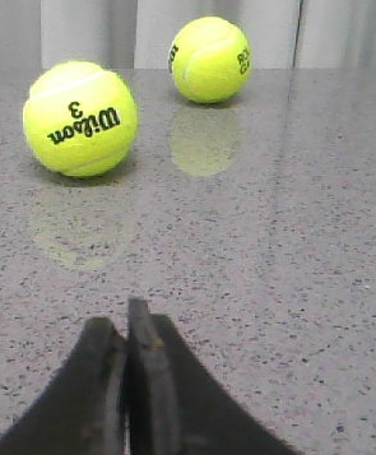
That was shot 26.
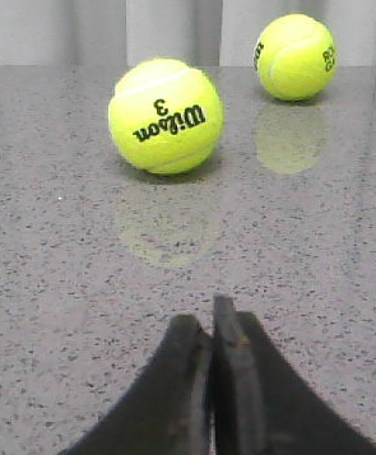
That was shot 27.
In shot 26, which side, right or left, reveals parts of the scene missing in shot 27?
right
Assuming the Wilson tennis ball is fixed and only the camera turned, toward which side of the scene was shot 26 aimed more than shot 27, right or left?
right
